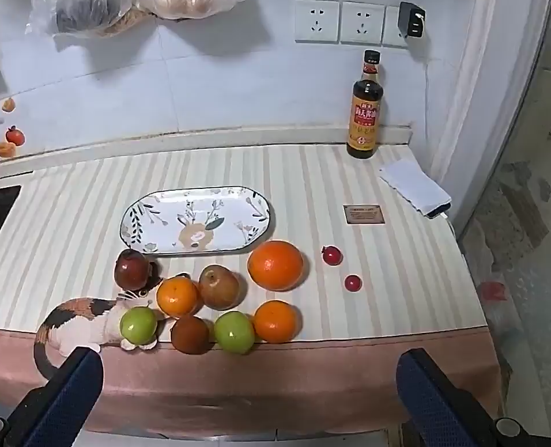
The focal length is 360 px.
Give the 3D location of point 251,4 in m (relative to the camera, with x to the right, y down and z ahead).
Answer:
(-0.037, -0.415, 0.584)

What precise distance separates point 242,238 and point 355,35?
464 millimetres

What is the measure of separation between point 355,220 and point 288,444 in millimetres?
849

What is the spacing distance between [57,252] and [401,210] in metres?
0.694

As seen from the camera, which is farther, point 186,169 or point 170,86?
point 186,169

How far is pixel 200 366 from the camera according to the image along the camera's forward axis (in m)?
0.477

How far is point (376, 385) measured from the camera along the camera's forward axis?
1.502 ft

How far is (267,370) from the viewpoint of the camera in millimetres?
475

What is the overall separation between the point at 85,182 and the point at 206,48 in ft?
1.362

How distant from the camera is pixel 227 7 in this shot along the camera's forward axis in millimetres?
514

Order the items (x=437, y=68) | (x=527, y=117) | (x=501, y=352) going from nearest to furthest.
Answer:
(x=527, y=117)
(x=501, y=352)
(x=437, y=68)

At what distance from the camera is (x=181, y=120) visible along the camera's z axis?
0.776m

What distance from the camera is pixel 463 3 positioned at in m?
0.533

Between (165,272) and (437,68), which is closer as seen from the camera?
(165,272)

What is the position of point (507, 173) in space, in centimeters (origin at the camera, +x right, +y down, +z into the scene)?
(48.8, -11.2, 63.0)

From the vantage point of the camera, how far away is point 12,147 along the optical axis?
0.756 m

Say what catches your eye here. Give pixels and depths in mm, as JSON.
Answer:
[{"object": "folded cloth", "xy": [415, 186], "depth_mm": 710}, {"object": "oval flowered plate", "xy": [141, 218], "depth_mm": 658}, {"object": "dark sauce bottle", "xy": [364, 105], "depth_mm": 691}]

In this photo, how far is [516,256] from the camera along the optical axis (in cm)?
60.5
